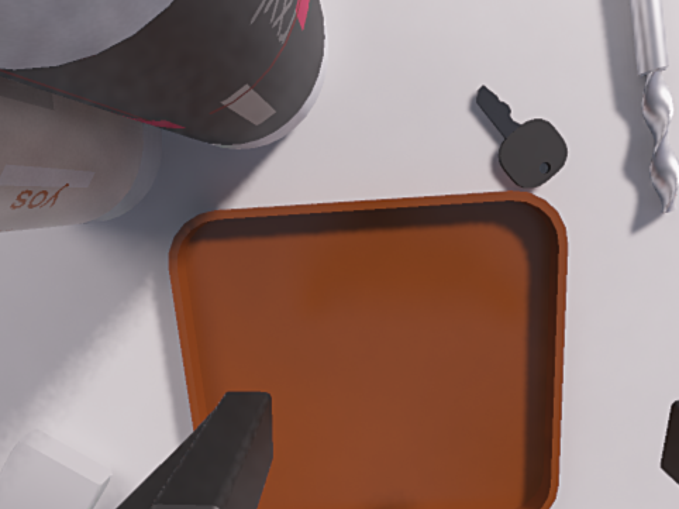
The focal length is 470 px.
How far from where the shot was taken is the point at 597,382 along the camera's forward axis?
0.178 meters

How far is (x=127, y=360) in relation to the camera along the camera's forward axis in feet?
0.614

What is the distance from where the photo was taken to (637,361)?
0.577ft

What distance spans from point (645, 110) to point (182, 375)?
0.194m

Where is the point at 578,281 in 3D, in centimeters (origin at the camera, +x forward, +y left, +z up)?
(17.4, -9.0, -1.1)

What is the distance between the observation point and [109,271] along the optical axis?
18.3 centimetres

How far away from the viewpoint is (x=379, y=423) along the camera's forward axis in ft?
0.595

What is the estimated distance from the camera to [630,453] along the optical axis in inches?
7.10

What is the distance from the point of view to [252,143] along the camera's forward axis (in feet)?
0.536

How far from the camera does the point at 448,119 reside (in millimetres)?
170

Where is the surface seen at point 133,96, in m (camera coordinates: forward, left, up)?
(0.085, 0.035, 0.026)

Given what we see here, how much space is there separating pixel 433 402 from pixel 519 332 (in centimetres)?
4.3

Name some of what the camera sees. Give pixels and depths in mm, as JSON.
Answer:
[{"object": "plug", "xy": [47, 491], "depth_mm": 185}, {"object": "key", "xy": [524, 143], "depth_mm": 166}, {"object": "tray", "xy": [385, 356], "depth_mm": 178}]
